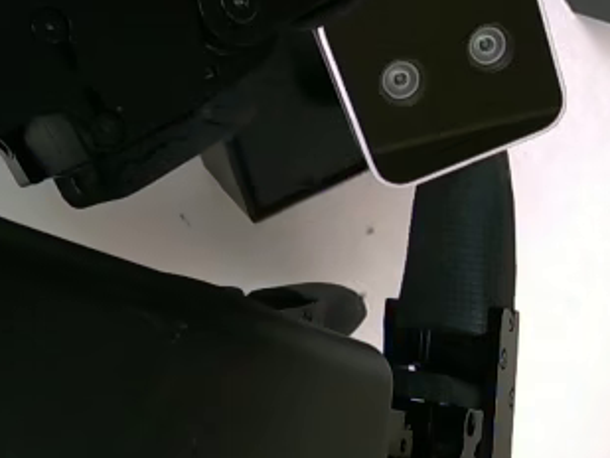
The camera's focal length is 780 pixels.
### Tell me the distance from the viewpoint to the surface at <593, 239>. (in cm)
32.6 cm

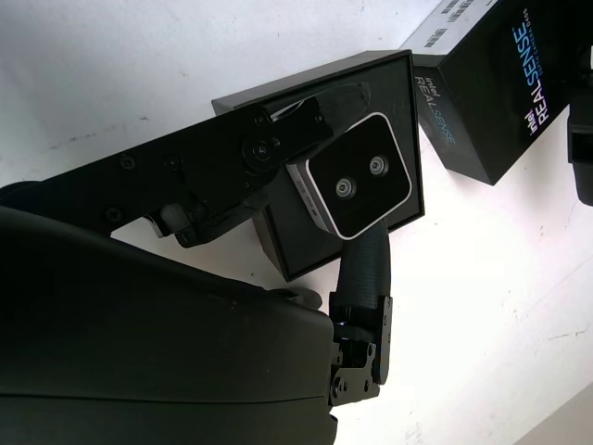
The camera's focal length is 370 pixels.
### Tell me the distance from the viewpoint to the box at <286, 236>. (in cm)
17.1 cm

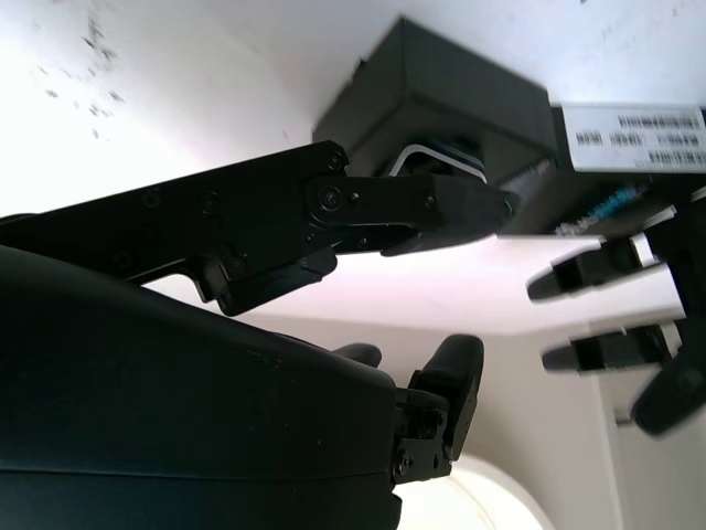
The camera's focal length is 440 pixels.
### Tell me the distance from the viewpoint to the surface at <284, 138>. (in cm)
25.1 cm

